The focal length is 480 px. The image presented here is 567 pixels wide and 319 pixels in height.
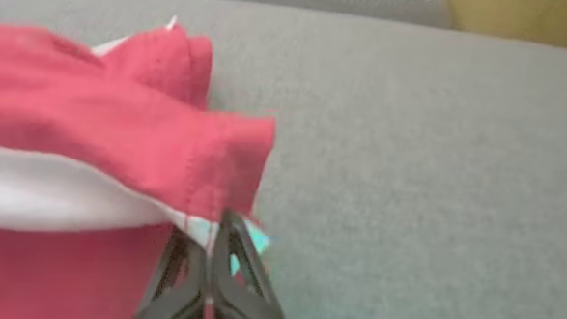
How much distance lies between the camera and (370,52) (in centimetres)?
29.2

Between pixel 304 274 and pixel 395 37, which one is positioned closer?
pixel 304 274

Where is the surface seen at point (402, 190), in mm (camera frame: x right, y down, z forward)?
(46, 13, 196)

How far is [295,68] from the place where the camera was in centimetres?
25.6

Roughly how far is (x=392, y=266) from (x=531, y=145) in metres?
0.12

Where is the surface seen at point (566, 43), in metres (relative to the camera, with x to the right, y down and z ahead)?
(0.265, -0.108, 0.504)

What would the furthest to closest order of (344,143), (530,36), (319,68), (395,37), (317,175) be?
1. (530,36)
2. (395,37)
3. (319,68)
4. (344,143)
5. (317,175)

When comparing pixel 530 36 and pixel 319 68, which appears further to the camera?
pixel 530 36

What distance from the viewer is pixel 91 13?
0.27 metres

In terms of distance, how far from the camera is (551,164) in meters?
0.23

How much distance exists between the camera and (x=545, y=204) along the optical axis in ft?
0.69

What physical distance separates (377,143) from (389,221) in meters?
0.05

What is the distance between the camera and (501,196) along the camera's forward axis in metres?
0.21

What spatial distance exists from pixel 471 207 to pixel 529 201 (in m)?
0.03

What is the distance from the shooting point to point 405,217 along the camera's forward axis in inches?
7.25

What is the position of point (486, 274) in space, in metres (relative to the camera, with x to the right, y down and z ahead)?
(0.068, 0.039, 0.172)

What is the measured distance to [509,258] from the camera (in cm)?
18.1

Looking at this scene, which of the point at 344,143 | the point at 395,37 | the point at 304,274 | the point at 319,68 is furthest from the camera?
the point at 395,37

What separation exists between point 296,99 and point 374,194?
66mm

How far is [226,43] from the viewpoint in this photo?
265 millimetres

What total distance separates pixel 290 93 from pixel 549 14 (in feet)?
1.22

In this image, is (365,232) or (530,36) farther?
(530,36)

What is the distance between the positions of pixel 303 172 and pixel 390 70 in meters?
0.11
